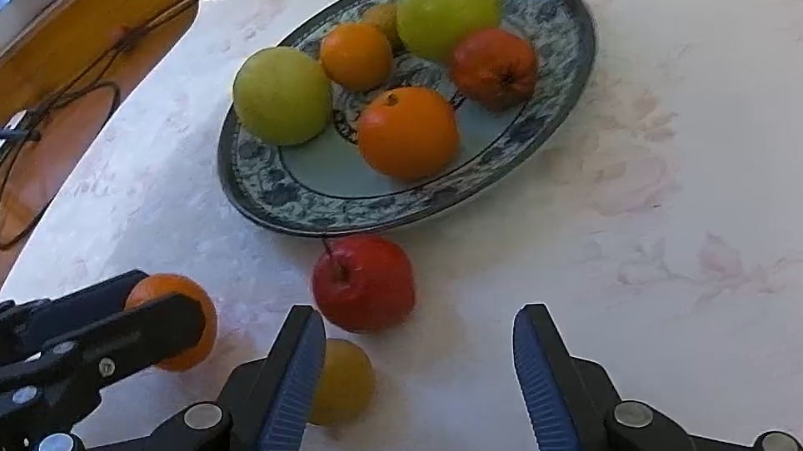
Jaw opening for the red apple at (x=362, y=282) in centimetres?
=> around 3cm
How far does the camera sit from the patterned plate at (x=316, y=188) in centimetres?
=> around 20cm
Estimate the distance between the camera and the red apple at (x=362, y=282). Answer in centimetres.
=> around 14cm
